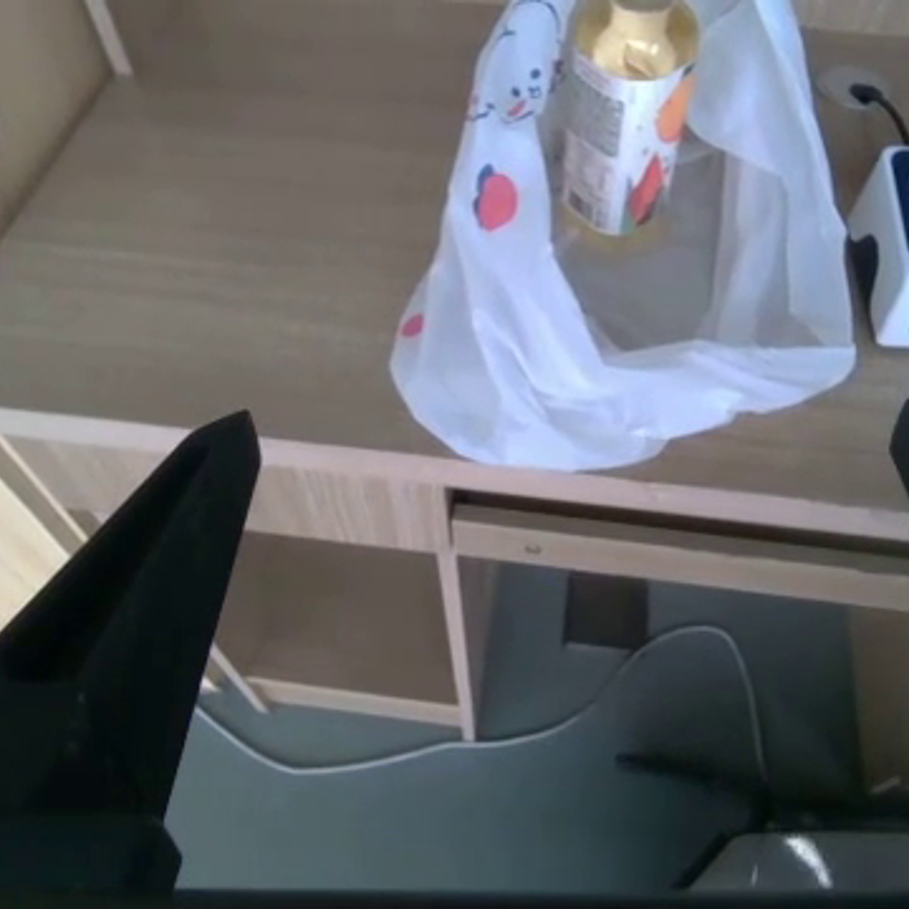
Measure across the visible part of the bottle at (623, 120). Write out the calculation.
Physical size ≈ 7.1 cm
Opposite edges: (565, 113), (683, 128)
Size in pixels = √((683 − 565)² + (128 − 113)²) = 119 px
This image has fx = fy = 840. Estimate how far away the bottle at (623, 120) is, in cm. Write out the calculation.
Depth = focal length × physical size ÷ size in pixels = 840 × 7.1 ÷ 119 = 50.1 cm
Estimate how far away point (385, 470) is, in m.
0.485
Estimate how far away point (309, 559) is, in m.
1.107
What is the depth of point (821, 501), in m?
0.459
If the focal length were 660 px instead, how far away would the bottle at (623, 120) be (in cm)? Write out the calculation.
Depth = focal length × physical size ÷ size in pixels = 660 × 7.1 ÷ 119 = 39.4 cm
